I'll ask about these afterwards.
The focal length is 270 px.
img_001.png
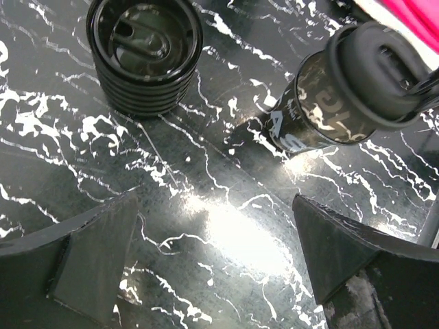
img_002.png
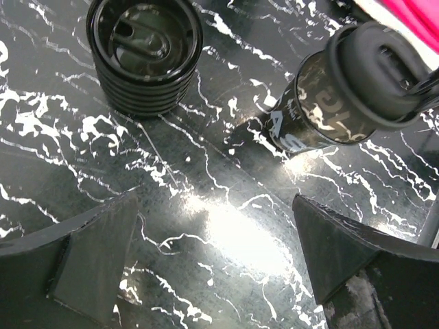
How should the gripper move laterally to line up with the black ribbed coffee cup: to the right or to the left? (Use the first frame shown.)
left
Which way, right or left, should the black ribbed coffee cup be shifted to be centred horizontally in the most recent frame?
right
